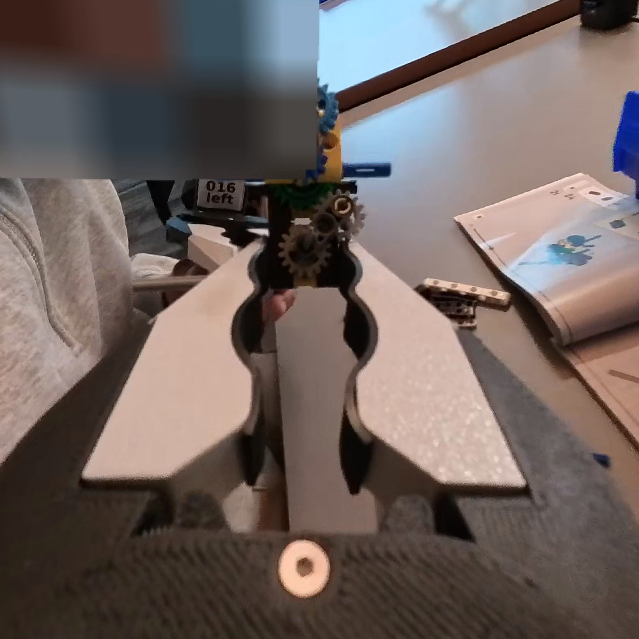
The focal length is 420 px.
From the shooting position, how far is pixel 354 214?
5.10 inches

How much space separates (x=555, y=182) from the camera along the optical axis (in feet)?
1.326

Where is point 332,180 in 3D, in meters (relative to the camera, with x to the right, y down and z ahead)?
(0.004, -0.043, 0.123)

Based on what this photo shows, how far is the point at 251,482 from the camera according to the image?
0.901 ft

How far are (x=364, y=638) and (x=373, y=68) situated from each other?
891 mm

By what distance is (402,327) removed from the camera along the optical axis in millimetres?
95

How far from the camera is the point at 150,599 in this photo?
0.050m

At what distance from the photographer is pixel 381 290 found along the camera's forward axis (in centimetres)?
10.7

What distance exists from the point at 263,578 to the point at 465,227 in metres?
0.391

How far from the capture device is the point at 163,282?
351 millimetres

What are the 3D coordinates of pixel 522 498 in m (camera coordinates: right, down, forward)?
(0.030, 0.026, 0.065)

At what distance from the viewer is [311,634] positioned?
0.048 meters

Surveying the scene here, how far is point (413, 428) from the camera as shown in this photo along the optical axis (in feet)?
0.242

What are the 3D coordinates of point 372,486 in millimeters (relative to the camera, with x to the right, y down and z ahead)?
(9, 29, 80)
